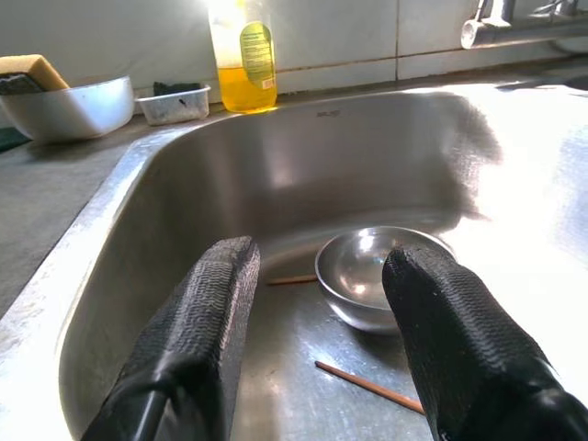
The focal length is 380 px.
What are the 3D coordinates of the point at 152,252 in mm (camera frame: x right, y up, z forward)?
(-104, -23, 270)

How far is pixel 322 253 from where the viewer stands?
42.1cm

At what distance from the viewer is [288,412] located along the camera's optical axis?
1.058 ft

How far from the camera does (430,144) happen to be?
501 millimetres

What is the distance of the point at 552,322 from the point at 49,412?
1.349ft

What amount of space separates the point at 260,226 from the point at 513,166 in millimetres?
318

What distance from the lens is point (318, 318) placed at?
41.6cm

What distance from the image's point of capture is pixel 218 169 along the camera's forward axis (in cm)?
43.3

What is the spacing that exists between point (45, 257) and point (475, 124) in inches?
18.31

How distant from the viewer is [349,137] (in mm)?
499

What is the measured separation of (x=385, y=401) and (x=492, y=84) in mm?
398

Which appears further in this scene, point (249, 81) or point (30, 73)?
point (249, 81)

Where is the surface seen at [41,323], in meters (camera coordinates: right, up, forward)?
(-0.099, -0.040, 0.145)

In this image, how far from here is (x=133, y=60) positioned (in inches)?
18.37

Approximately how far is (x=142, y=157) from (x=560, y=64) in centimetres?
57.3

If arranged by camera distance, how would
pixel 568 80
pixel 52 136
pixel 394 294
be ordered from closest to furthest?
pixel 394 294, pixel 52 136, pixel 568 80

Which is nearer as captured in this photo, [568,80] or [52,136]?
[52,136]

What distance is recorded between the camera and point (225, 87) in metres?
0.449

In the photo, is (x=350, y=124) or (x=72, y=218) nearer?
(x=72, y=218)

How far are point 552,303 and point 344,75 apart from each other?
14.72 inches

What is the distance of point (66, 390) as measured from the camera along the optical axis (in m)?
0.124

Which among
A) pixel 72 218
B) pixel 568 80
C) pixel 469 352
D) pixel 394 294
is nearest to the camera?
pixel 469 352

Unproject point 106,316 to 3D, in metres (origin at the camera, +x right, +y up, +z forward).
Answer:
(-0.090, -0.046, 0.178)
